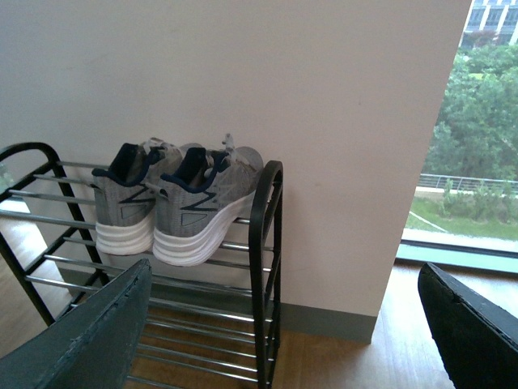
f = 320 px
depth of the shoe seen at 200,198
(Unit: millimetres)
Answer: 379 mm
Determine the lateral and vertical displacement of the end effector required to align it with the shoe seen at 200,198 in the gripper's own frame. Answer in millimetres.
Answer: 78 mm to the left / 121 mm down
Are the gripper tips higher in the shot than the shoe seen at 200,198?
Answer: no
